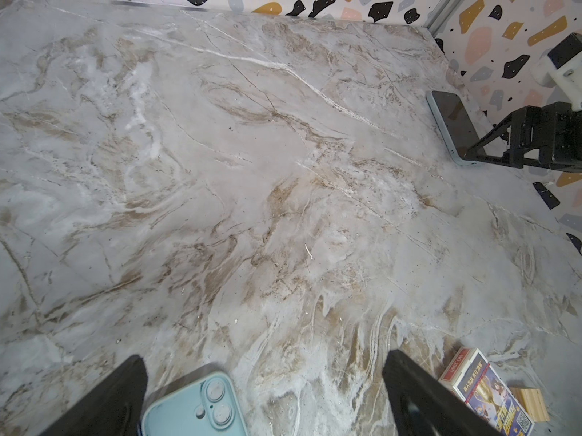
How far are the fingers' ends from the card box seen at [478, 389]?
30.5 cm
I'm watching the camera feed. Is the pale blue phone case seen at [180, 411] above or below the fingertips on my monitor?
below
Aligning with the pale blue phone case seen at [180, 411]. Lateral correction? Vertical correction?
left 6.9 cm; down 13.3 cm
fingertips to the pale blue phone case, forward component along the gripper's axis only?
6.0 cm
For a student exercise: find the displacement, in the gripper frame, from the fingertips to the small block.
right 30.5 cm; down 20.2 cm; forward 10.1 cm
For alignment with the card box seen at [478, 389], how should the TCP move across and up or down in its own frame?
right 23.2 cm; down 17.2 cm
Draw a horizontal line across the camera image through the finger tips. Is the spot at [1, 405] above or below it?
below
